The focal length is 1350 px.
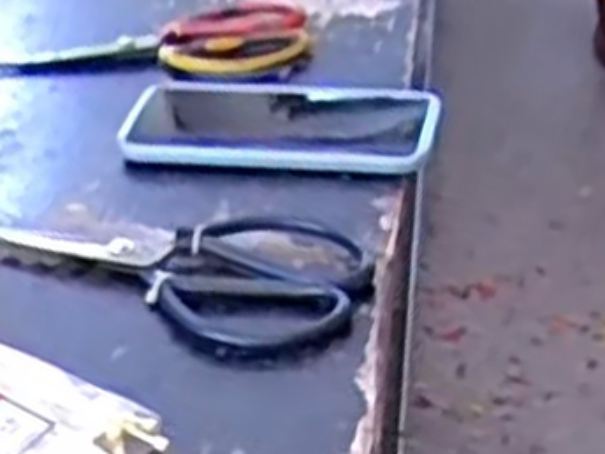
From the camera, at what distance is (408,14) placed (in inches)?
34.76

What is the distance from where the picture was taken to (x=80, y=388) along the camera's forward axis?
55.0cm

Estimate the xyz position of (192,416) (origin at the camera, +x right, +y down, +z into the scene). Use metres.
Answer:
(-0.046, 0.079, 0.560)

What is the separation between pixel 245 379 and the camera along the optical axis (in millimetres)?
582

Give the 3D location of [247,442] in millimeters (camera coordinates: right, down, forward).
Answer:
(-22, 87, 541)

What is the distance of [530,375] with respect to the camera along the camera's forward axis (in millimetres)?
1431

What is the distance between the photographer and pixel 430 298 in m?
1.544

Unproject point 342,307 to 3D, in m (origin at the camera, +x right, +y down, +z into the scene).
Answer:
(0.017, 0.036, 0.600)

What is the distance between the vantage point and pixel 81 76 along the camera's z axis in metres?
0.841

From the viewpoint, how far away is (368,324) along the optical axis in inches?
23.92

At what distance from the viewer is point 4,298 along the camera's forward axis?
2.091 ft

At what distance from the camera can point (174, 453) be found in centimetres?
53.8
